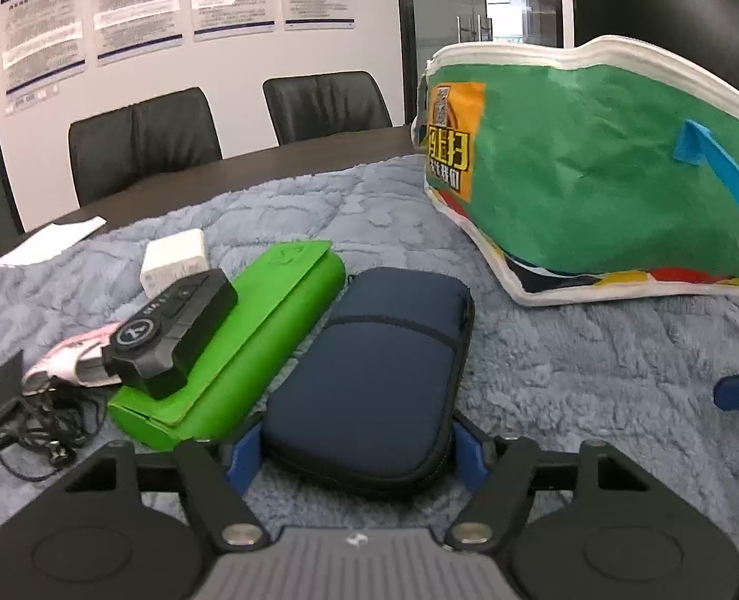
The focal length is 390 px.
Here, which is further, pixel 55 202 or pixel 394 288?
pixel 55 202

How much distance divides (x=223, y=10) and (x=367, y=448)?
2.901 m

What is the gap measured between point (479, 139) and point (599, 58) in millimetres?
95

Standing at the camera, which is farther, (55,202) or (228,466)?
(55,202)

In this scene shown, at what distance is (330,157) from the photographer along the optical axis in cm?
64.6

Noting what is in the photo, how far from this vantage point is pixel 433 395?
13.7 centimetres

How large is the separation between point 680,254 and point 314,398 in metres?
0.219

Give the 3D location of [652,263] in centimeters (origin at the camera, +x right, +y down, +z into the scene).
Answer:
(16.2, -2.3, 18.3)

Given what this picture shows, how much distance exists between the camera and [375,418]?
0.128m

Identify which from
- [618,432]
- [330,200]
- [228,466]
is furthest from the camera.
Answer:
[330,200]

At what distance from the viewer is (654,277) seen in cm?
19.8

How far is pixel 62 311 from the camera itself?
23.2 centimetres

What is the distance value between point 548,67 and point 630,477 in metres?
0.185

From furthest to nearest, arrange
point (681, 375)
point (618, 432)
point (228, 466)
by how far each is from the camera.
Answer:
point (681, 375) > point (618, 432) > point (228, 466)

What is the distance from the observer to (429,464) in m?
0.113

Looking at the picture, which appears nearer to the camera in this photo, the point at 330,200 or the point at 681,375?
the point at 681,375

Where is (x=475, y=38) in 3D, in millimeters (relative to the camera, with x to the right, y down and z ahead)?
(850, -2096, 2558)

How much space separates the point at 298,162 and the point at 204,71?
2.196 meters

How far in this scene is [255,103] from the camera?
8.004 feet

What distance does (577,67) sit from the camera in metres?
0.144

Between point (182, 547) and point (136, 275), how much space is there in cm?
28.0

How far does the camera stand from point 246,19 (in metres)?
2.101

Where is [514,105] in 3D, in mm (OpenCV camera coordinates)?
(78, -106, 185)
